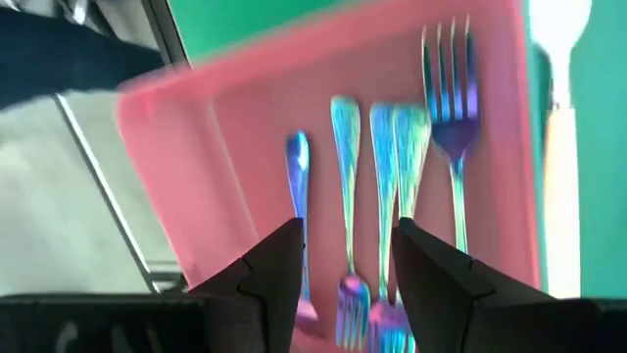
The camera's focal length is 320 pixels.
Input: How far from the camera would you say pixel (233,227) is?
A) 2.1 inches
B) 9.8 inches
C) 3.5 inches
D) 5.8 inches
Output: B
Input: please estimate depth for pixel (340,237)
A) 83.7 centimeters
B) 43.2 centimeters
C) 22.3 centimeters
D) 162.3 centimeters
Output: C
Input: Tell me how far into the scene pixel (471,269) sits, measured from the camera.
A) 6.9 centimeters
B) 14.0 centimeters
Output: A
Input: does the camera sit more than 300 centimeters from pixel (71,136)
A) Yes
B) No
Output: B
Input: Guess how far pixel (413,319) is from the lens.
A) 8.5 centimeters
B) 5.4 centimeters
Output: A
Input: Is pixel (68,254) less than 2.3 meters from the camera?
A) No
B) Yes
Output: B
